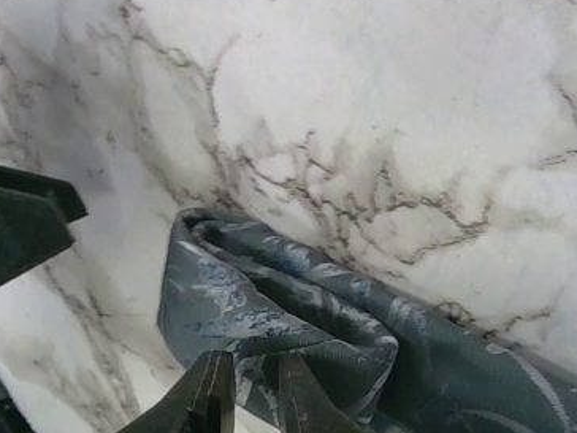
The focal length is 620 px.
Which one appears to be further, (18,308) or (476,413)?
(18,308)

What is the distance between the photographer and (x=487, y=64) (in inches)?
5.50

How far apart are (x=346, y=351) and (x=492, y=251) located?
0.133 ft

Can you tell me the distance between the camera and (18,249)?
0.476 ft

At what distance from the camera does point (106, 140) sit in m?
0.233

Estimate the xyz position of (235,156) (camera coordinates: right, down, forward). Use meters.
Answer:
(-0.016, -0.018, 0.191)

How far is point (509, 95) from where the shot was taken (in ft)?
0.450

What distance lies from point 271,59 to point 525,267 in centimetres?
8.9

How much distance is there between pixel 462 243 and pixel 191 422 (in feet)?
0.266

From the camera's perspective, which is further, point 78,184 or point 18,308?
point 18,308

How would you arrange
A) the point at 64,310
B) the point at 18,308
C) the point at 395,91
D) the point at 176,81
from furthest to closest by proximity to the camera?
the point at 18,308
the point at 64,310
the point at 176,81
the point at 395,91

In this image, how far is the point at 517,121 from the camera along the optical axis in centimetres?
13.6

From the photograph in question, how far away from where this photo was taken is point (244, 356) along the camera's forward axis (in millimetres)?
145

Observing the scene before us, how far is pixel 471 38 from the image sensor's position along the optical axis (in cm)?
14.1

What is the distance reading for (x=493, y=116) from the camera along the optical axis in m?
0.139

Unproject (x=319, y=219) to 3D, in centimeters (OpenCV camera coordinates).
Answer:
(0.8, 0.1, 17.3)

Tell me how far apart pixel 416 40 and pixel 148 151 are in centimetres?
10.5

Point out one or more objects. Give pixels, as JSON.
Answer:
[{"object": "tie", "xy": [479, 378]}]
